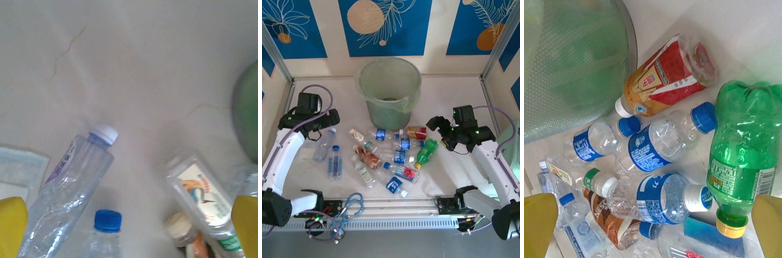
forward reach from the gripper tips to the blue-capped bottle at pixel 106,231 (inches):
3.7
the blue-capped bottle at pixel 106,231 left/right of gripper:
left
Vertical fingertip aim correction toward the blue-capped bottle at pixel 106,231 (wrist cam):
down
